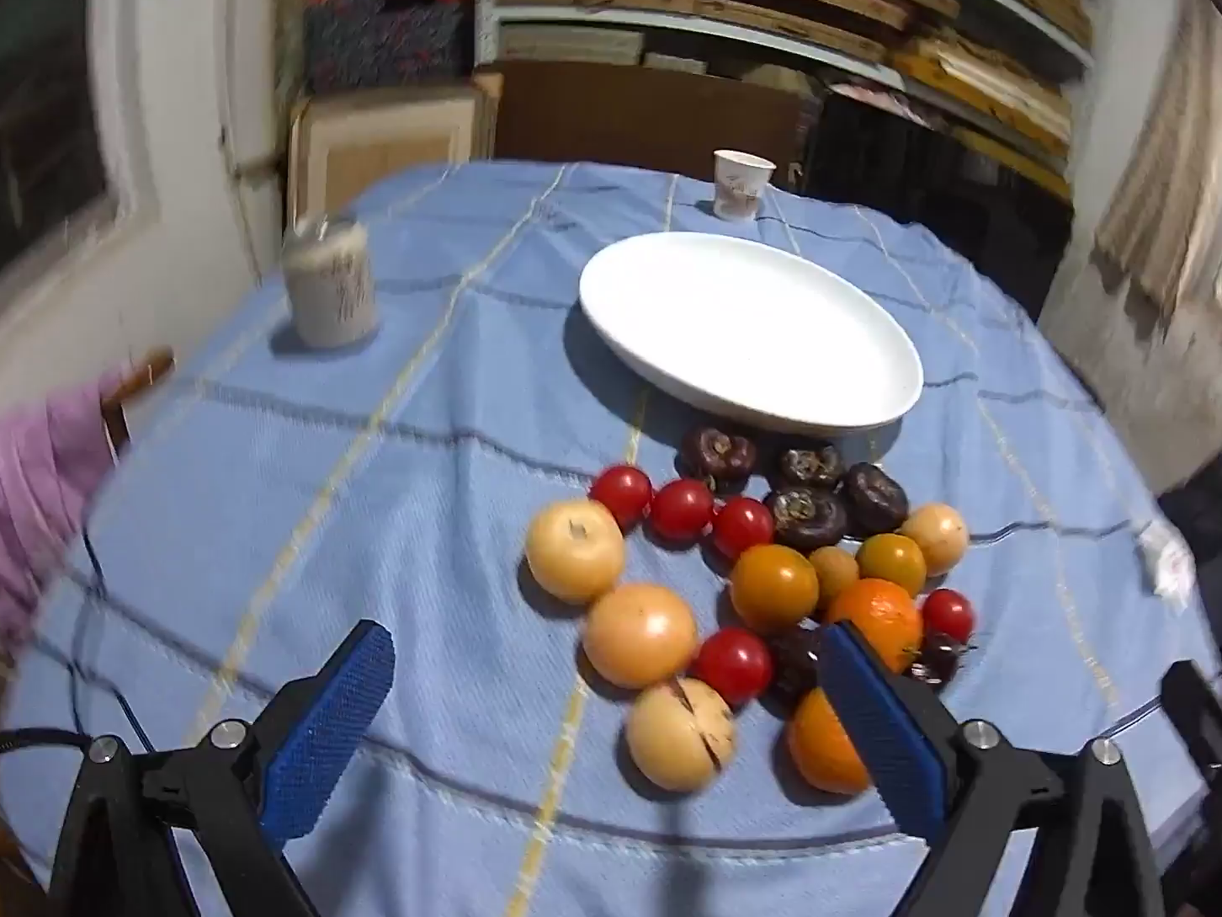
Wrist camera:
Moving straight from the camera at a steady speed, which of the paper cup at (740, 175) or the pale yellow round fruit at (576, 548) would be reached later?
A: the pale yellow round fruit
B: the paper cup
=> B
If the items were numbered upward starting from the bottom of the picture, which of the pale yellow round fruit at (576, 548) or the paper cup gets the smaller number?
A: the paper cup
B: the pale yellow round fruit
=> B
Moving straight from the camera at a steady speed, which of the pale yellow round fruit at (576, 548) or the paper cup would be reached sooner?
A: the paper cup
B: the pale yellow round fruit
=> B
